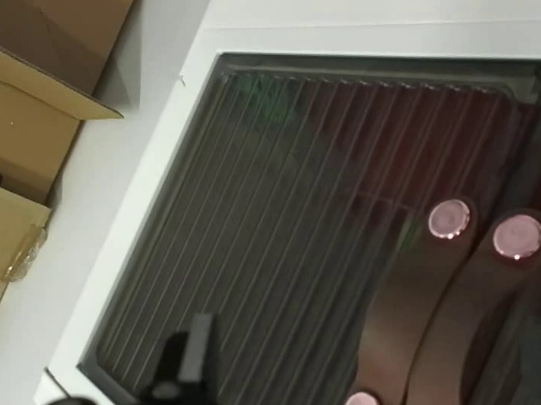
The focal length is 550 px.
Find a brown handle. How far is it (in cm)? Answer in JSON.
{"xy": [424, 269], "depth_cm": 19.4}
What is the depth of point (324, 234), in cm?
23.5
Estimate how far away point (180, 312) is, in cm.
27.8
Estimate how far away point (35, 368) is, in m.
0.870
